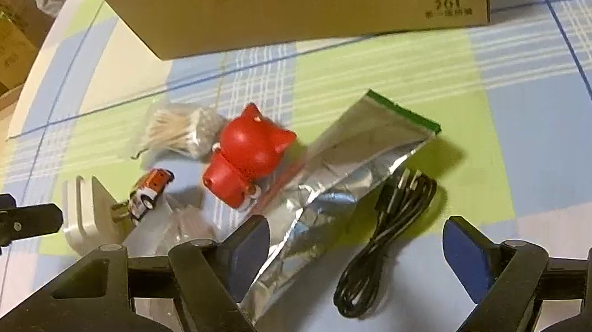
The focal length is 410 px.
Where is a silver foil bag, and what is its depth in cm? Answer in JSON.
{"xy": [309, 205], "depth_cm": 20.4}
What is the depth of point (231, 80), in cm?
35.4
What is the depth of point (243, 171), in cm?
26.8
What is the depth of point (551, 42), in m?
0.282
